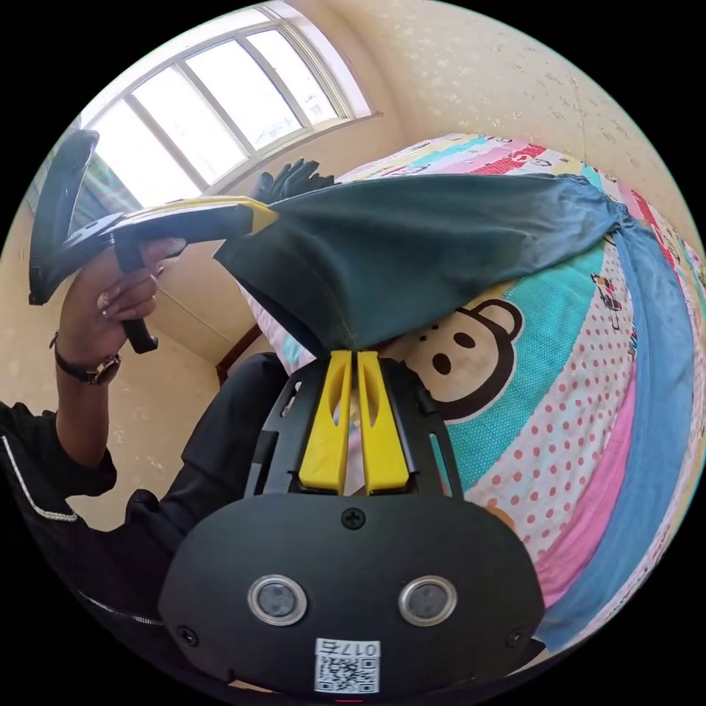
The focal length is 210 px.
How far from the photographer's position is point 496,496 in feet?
0.414

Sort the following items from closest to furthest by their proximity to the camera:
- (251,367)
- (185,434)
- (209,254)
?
(251,367)
(185,434)
(209,254)

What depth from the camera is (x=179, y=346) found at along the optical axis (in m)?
1.070

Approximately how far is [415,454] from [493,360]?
0.171 meters

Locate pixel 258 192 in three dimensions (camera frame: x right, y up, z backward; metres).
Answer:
(-0.233, 0.411, -0.375)

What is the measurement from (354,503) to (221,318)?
1488 mm

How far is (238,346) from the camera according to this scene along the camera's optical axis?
1.406m

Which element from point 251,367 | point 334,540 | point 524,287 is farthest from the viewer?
point 251,367

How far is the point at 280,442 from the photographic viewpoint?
70 millimetres

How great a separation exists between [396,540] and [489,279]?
0.842 feet

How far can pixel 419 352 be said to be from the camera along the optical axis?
21.3 cm

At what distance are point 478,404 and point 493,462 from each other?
0.181 feet

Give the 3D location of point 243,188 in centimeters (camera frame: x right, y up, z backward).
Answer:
(-57.6, 90.0, -76.9)

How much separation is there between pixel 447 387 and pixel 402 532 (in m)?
0.168

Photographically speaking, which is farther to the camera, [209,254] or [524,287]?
[209,254]

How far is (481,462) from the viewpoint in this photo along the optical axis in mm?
146

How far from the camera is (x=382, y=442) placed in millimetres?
71

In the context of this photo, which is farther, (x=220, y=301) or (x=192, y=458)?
(x=220, y=301)

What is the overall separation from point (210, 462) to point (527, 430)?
0.399m

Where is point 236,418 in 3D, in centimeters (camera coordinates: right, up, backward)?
(-18.6, -9.3, -29.0)

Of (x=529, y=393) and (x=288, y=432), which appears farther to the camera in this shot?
(x=529, y=393)

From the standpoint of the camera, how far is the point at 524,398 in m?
0.157

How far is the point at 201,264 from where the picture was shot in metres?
0.907
